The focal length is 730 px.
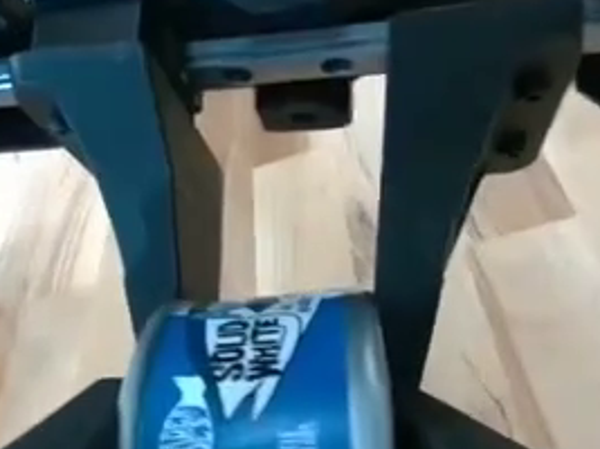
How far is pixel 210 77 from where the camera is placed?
148mm

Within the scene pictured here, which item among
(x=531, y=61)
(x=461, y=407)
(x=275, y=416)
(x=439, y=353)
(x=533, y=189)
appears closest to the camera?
(x=275, y=416)

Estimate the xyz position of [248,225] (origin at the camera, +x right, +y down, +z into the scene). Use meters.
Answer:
(-0.027, 0.001, 0.367)

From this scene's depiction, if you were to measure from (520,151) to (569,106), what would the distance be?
222 mm

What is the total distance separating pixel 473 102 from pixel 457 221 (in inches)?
0.74

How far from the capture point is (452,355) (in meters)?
0.27

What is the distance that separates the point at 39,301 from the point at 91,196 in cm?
8.8

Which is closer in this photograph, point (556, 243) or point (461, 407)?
point (461, 407)

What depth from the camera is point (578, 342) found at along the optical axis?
0.855ft

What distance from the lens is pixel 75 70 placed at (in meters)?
0.13

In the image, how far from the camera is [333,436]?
0.08 m

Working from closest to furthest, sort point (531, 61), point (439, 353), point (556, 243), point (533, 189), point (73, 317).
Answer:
point (531, 61) → point (439, 353) → point (556, 243) → point (533, 189) → point (73, 317)

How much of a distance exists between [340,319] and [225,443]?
0.075 feet

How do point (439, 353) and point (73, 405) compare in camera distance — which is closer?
point (73, 405)

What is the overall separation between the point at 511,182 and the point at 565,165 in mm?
22

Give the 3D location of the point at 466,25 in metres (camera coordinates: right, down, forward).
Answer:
(0.024, -0.030, 0.118)

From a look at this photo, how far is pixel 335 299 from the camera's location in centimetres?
10.1

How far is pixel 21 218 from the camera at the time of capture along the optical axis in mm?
446

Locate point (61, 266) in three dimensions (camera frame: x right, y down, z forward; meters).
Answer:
(-0.133, 0.023, 0.392)

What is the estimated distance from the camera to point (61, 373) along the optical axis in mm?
327

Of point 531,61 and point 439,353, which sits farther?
point 439,353

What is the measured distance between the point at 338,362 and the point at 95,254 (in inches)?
12.65

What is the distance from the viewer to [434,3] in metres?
0.14
